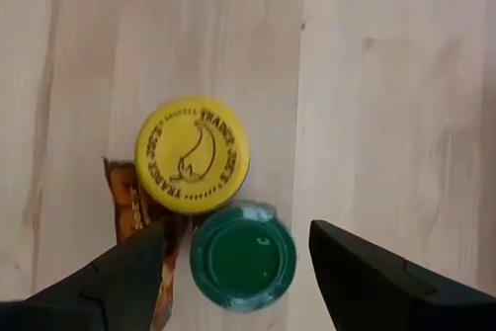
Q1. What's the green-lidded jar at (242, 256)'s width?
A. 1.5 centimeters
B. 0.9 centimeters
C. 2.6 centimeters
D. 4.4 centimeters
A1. D

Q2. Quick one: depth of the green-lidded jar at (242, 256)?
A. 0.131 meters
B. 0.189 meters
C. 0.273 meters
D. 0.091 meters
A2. A

